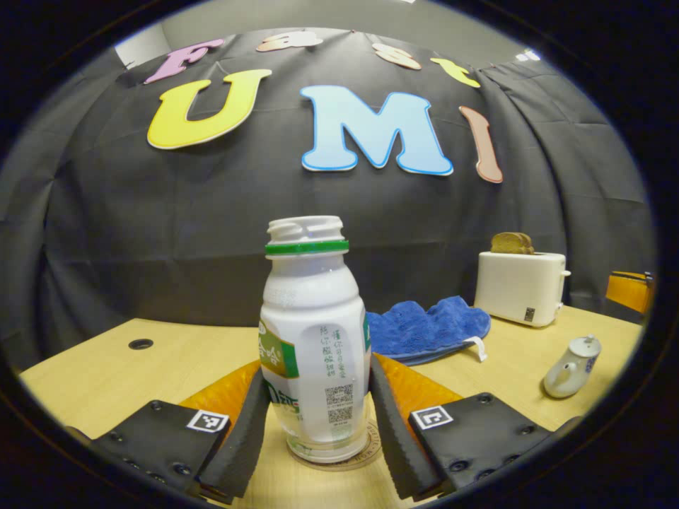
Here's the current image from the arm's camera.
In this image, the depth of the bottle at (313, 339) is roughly 85 mm.
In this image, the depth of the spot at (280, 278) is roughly 92 mm.
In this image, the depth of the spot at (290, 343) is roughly 84 mm.
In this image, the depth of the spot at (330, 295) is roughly 90 mm.
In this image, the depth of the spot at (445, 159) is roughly 517 mm.
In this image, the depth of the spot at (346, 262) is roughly 479 mm.
